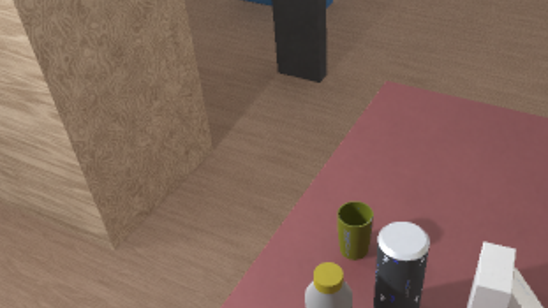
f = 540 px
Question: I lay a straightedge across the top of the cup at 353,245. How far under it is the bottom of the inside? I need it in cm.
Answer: 6 centimetres.

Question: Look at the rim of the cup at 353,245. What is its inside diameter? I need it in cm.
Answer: 4 centimetres.

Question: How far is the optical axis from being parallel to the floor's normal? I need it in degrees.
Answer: 51 degrees.

